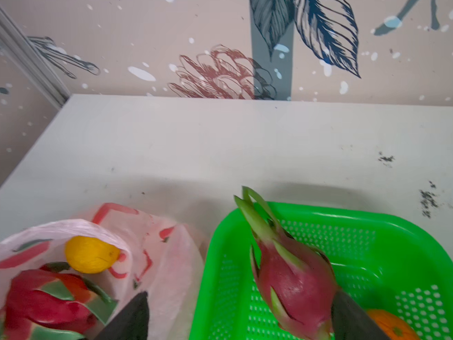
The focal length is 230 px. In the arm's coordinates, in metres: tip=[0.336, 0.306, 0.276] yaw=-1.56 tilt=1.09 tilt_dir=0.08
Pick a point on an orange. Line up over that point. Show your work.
Orange: at (402, 336)
Going straight down, the gripper lands at: (268, 334)
Gap right in the image ≈ 0.139 m
Gap up in the image ≈ -0.004 m
Image right, in the arm's axes = (cos(yaw), sin(yaw)) = (cos(-1.56), sin(-1.56)) = (0.011, -1.000)
Image up, in the arm's axes = (-sin(yaw), cos(yaw)) = (1.000, 0.011)
Move = gap right · image right + gap up · image up = 0.139 · (0.011, -1.000) + (-0.004) · (1.000, 0.011) = (-0.002, -0.139) m
New position = tip + move = (0.336, 0.306) + (-0.002, -0.139) = (0.334, 0.167) m
Distance to move = √((-0.002)² + (-0.139)²) = 0.139 m
Lined up before the move (within 0.02 m)? 0.139 ≥ 0.02, so no
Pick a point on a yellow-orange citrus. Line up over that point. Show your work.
Yellow-orange citrus: at (91, 254)
Going straight down, the gripper lands at: (268, 334)
Gap right in the image ≈ -0.246 m
Gap up in the image ≈ 0.086 m
Image right, in the arm's axes = (cos(yaw), sin(yaw)) = (cos(-1.56), sin(-1.56)) = (0.011, -1.000)
Image up, in the arm's axes = (-sin(yaw), cos(yaw)) = (1.000, 0.011)
Move = gap right · image right + gap up · image up = -0.246 · (0.011, -1.000) + 0.086 · (1.000, 0.011) = (0.083, 0.247) m
New position = tip + move = (0.336, 0.306) + (0.083, 0.247) = (0.419, 0.553) m
Distance to move = √(0.083² + 0.247²) = 0.261 m
Lined up before the move (within 0.02 m)? 0.261 ≥ 0.02, so no
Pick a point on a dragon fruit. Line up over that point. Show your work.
Dragon fruit: at (48, 311)
Going straight down, the gripper lands at: (268, 334)
Gap right in the image ≈ -0.262 m
Gap up in the image ≈ 0.017 m
Image right, in the arm's axes = (cos(yaw), sin(yaw)) = (cos(-1.56), sin(-1.56)) = (0.011, -1.000)
Image up, in the arm's axes = (-sin(yaw), cos(yaw)) = (1.000, 0.011)
Move = gap right · image right + gap up · image up = -0.262 · (0.011, -1.000) + 0.017 · (1.000, 0.011) = (0.014, 0.262) m
New position = tip + move = (0.336, 0.306) + (0.014, 0.262) = (0.350, 0.568) m
Distance to move = √(0.014² + 0.262²) = 0.262 m
Lined up before the move (within 0.02 m)? 0.262 ≥ 0.02, so no
